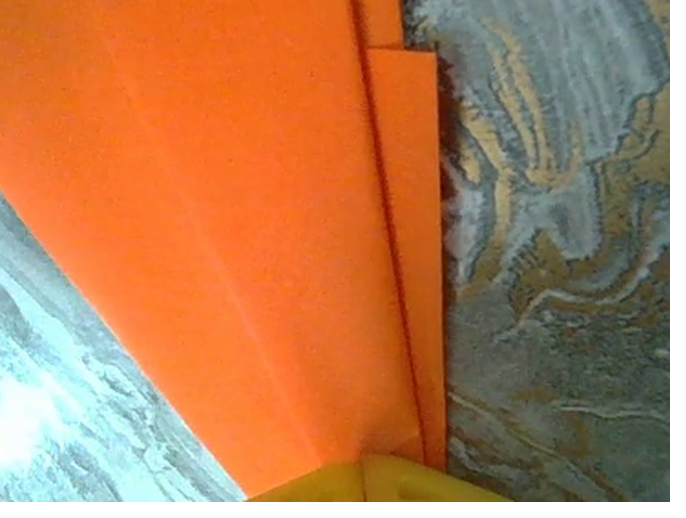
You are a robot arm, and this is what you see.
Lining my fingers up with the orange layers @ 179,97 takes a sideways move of 0.022 meters left.
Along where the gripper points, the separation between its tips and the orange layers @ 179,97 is 0.010 meters.
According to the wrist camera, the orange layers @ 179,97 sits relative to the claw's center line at 0.051 meters up.
